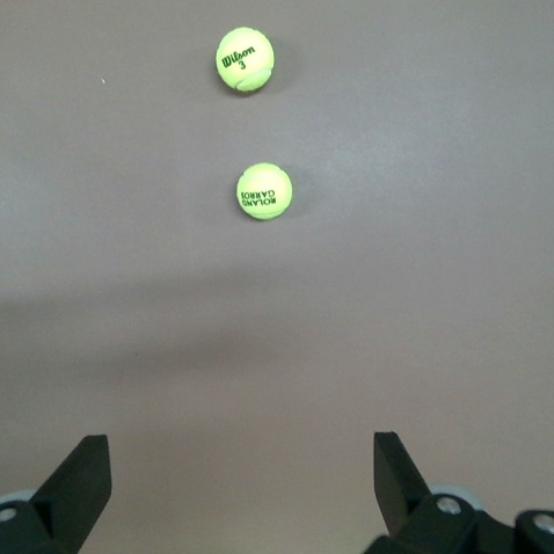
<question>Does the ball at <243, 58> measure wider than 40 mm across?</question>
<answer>Yes.</answer>
